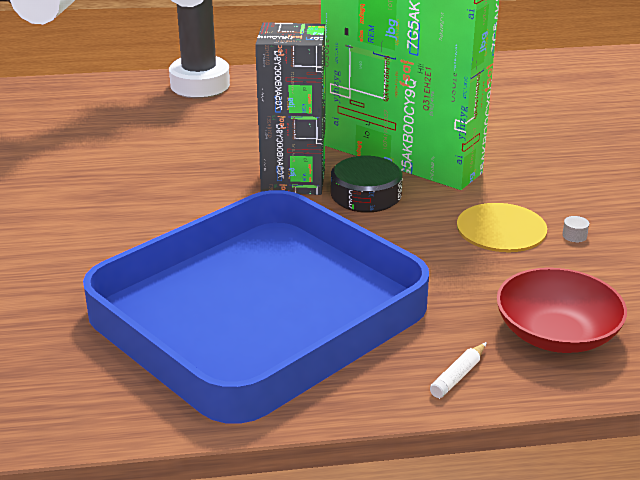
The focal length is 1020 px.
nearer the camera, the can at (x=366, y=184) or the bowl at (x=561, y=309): bowl
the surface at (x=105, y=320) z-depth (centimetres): 97.2
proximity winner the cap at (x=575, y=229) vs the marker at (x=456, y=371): marker
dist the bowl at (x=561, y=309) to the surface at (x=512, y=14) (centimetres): 348.6
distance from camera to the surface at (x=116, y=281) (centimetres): 104.0
